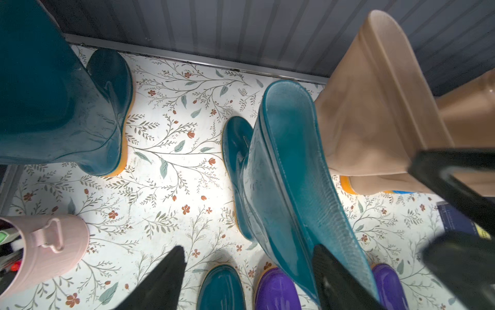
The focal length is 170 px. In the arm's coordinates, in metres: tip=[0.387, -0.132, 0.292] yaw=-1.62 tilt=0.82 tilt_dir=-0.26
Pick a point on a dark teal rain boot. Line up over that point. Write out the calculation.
Dark teal rain boot: at (66, 105)
Where the gripper would land: (218, 226)
Gap right in the picture ≈ -0.184 m
Gap up in the picture ≈ 0.128 m
Picture right, in the arm's axes = (cos(yaw), sin(yaw)) = (cos(-1.62), sin(-1.62)) = (-0.049, -0.999)
Picture up, in the arm's axes = (-sin(yaw), cos(yaw)) = (0.999, -0.049)
Move = gap right · picture right + gap up · picture up = -0.184 · (-0.049, -0.999) + 0.128 · (0.999, -0.049) = (0.137, 0.178) m
Target = tip + move = (0.387, -0.132) + (0.137, 0.178) = (0.524, 0.046) m
Distance to move = √(0.137² + 0.178²) = 0.225 m
Lined up before the move (within 0.02 m)? 0.225 ≥ 0.02, so no
